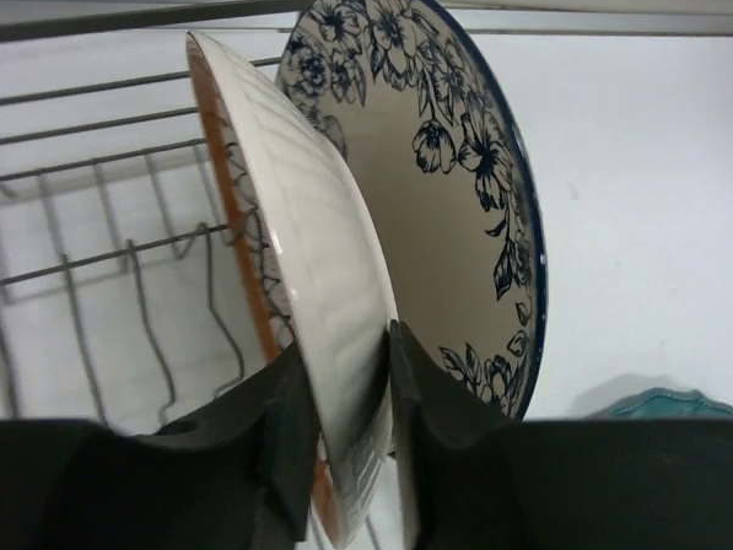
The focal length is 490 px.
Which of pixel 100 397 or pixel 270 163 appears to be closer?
pixel 270 163

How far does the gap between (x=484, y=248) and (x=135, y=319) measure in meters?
0.230

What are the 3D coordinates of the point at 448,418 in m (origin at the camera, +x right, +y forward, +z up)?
(0.013, 0.077, -0.023)

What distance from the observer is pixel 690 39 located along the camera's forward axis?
0.466 metres

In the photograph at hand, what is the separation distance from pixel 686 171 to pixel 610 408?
230 millimetres

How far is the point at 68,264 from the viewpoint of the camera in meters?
0.299

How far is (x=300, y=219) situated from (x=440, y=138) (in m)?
0.087

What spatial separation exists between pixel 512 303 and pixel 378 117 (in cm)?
10.2

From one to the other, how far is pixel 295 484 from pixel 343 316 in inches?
1.52

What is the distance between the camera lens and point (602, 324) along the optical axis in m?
0.372

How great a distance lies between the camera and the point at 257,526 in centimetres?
7.0

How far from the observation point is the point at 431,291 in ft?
0.672

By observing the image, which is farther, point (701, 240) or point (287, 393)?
point (701, 240)

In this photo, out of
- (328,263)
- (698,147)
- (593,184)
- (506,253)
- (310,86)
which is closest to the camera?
(328,263)

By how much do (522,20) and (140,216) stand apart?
36.7 cm

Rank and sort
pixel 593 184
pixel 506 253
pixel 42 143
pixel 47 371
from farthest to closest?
1. pixel 593 184
2. pixel 42 143
3. pixel 47 371
4. pixel 506 253

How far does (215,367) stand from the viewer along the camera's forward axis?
1.002 ft

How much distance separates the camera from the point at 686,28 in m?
0.477

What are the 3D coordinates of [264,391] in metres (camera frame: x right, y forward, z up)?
(-0.019, 0.092, -0.022)

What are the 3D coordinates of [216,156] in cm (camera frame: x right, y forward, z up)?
(-7.0, 22.8, 5.6)

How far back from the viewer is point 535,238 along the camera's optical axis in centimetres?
13.9

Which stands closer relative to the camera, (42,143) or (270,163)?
(270,163)

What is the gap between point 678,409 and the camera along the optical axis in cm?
35.0
